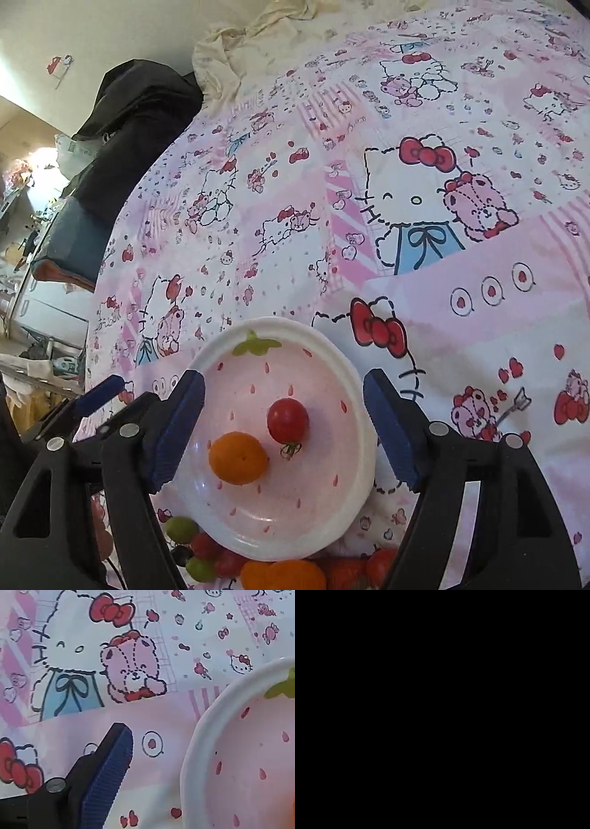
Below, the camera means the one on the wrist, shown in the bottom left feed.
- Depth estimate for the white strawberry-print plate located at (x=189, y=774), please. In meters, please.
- 0.173 meters
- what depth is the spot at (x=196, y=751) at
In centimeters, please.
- 17.9 centimeters
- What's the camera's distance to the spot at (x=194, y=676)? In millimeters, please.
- 202 millimeters
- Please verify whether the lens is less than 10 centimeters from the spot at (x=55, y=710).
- No
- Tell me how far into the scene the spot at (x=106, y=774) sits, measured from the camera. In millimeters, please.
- 97 millimeters
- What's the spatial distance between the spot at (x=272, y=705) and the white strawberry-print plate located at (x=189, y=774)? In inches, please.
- 3.3 inches
